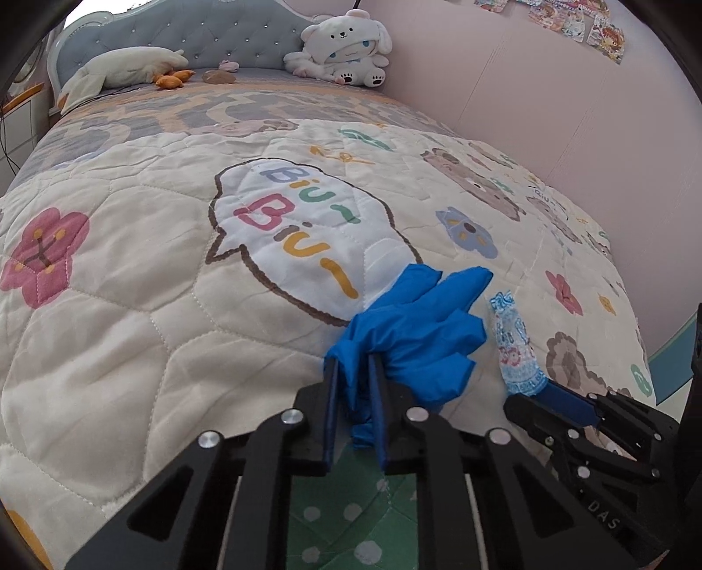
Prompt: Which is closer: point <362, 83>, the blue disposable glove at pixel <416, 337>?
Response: The blue disposable glove at pixel <416, 337>

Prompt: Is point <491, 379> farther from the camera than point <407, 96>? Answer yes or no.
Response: No

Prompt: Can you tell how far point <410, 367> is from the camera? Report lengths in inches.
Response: Approximately 4.4 inches

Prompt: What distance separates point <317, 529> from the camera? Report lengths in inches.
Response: Approximately 2.9 inches

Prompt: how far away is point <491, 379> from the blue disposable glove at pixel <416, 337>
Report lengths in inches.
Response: Approximately 2.8 inches

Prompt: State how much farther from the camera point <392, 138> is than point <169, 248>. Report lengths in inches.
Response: Approximately 13.0 inches

